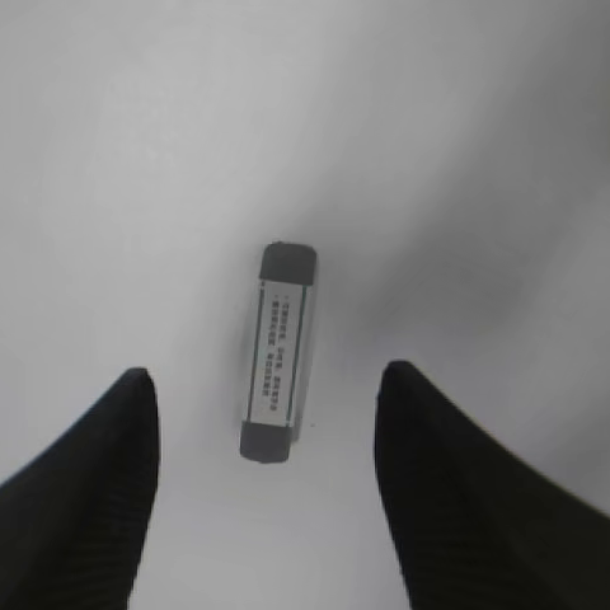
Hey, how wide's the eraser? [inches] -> Best guess: 0.6 inches.
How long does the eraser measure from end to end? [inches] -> 2.7 inches end to end.
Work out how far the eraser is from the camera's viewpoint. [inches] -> I'd say 7.1 inches.
